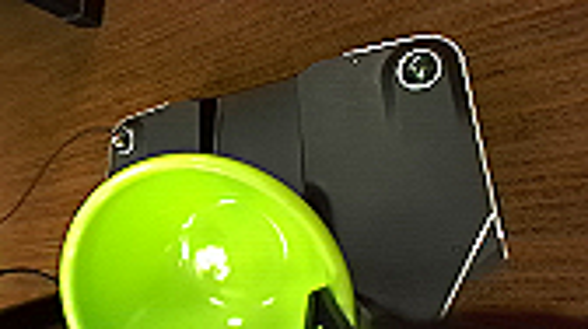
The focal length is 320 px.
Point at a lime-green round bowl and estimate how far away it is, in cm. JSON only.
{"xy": [246, 243], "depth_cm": 15.5}
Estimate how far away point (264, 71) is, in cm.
64.2
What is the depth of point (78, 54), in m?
0.966
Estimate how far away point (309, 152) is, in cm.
46.1
